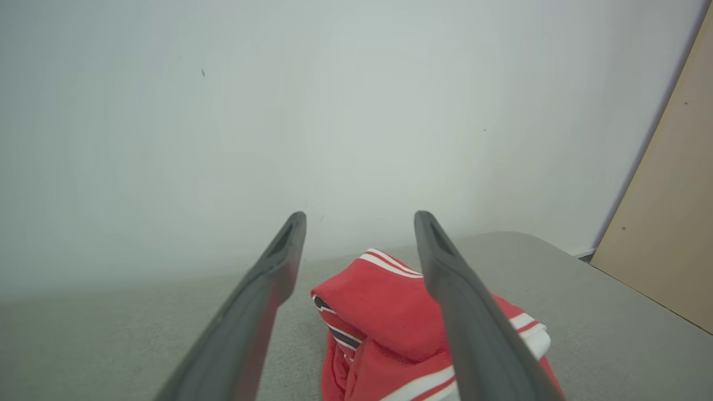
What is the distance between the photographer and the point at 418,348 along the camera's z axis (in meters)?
0.188

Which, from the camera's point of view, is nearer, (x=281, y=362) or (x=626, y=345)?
(x=281, y=362)

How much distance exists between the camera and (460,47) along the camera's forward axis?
1.749 feet

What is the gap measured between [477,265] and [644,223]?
3.118 ft

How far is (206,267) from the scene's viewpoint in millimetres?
503

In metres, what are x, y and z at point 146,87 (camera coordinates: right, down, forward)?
(-0.300, -0.178, 0.367)

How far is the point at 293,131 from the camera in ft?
1.569

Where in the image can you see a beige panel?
(668,223)

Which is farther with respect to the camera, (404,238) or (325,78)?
(404,238)

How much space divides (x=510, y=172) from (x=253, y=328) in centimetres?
80.9

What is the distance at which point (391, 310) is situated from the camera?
213 mm

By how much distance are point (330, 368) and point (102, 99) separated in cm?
45.6

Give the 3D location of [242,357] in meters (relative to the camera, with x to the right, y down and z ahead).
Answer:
(-0.027, 0.033, 0.061)

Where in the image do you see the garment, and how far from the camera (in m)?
[385, 317], 0.208 m

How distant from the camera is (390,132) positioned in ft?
1.825

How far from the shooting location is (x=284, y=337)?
27.6 cm

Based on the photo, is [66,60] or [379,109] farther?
[379,109]

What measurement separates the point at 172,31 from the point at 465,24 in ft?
1.662

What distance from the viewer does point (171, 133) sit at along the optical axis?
0.402 meters
